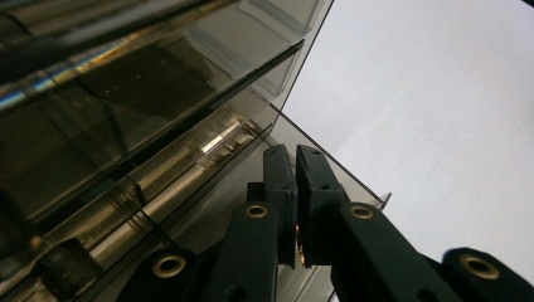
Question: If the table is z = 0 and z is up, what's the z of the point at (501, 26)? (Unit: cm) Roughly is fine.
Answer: 0 centimetres

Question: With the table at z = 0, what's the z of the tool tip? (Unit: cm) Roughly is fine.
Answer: 4 centimetres

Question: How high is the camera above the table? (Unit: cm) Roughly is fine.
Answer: 14 centimetres

